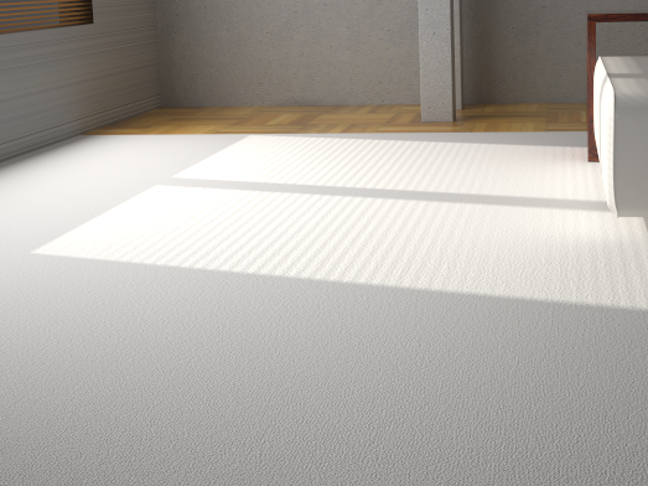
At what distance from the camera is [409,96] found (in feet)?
25.4

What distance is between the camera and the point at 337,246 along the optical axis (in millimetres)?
3846

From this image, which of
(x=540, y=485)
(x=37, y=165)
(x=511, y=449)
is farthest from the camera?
(x=37, y=165)

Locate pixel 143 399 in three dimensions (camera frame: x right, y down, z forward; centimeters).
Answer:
(-40, 35, 257)

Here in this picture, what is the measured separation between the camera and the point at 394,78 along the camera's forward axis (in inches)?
304

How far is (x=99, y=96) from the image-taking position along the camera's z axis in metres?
7.09

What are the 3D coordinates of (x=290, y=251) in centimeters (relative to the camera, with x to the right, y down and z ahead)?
(-11, 3, 381)

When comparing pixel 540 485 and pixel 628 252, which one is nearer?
pixel 540 485

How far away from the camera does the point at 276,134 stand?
21.4ft

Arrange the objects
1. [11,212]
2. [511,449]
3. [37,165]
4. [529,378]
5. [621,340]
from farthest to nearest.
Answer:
[37,165], [11,212], [621,340], [529,378], [511,449]

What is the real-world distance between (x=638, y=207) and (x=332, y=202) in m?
1.37

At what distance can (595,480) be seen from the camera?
2.04 meters

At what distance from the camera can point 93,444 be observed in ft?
7.70

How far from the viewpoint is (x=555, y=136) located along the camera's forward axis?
6.02 metres

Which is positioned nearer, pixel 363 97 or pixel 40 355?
pixel 40 355

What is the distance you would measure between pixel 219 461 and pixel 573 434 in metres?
0.71

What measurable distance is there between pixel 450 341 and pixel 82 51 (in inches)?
182

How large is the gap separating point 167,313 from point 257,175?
6.94 feet

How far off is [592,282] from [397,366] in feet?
2.89

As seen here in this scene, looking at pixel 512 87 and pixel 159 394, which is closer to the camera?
pixel 159 394

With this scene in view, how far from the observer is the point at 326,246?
3.85 m

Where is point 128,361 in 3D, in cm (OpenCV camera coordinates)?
(-48, 29, 282)

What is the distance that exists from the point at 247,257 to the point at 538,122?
3357 mm
